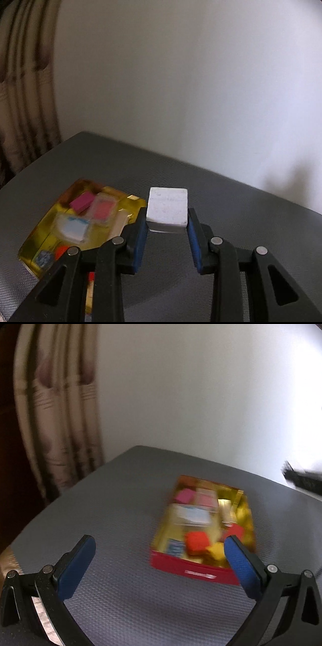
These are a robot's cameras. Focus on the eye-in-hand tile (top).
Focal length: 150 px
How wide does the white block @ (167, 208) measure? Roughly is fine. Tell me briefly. The white block @ (167, 208) is approximately 3 centimeters in width.
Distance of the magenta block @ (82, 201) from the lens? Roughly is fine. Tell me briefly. The camera sees the magenta block @ (82, 201) at a depth of 32 centimeters.
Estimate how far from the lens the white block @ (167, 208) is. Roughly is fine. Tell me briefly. The white block @ (167, 208) is at a depth of 12 centimeters.
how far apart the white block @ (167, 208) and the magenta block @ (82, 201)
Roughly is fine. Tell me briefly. The 3D distance between the white block @ (167, 208) and the magenta block @ (82, 201) comes to 30 centimeters.
